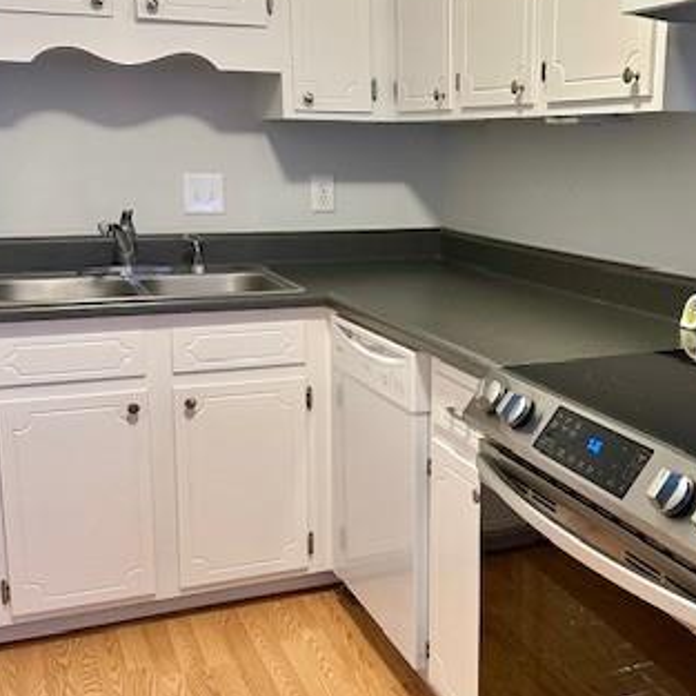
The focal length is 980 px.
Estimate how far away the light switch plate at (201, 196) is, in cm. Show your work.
Opposite edges: (204, 172), (204, 215)
Physical size: about 13.7 cm
Size in the image = 215 - 172 = 43 px
Depth = focal length * physical size / size in the image = 980 * 13.7 / 43 = 312.2 cm
